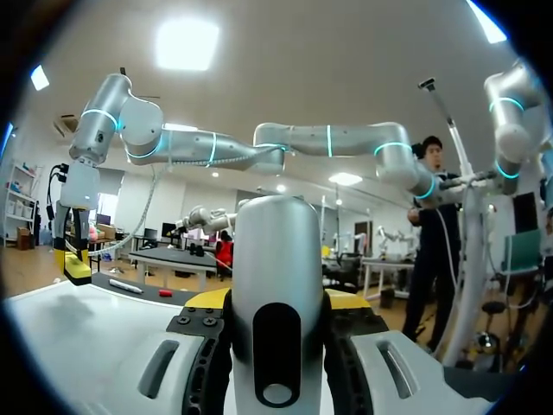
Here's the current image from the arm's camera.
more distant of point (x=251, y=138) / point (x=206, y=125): point (x=251, y=138)
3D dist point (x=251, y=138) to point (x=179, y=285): 2.86 metres
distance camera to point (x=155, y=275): 3.13 metres
